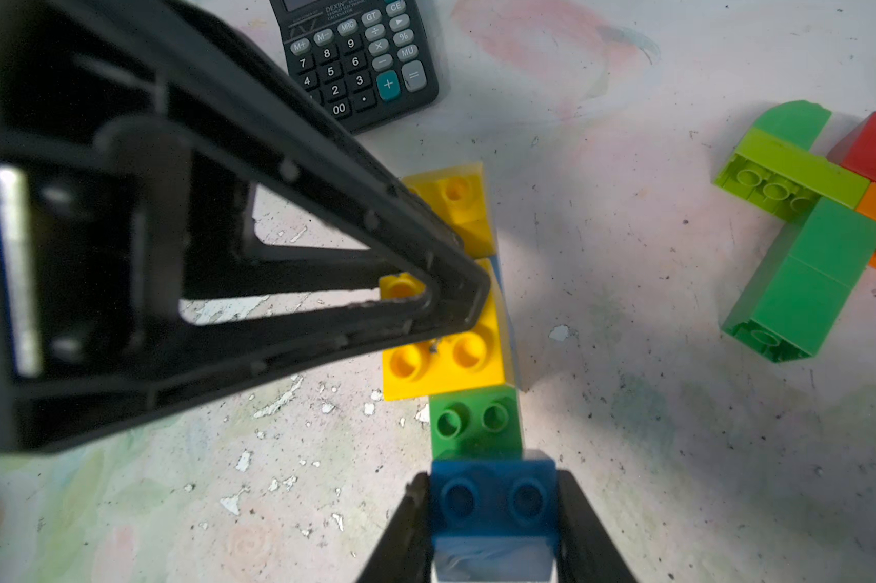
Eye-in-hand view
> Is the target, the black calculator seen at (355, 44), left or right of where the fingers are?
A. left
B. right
A. left
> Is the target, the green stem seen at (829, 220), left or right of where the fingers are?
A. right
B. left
A. right
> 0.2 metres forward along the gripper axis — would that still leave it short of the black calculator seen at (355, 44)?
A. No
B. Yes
B. Yes
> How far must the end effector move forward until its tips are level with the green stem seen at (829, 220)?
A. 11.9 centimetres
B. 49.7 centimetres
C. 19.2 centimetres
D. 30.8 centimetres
A. 11.9 centimetres
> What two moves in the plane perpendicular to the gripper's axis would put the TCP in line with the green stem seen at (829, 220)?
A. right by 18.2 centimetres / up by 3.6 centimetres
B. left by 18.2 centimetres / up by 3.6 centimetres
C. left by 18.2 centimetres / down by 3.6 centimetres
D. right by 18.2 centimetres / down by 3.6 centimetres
A. right by 18.2 centimetres / up by 3.6 centimetres
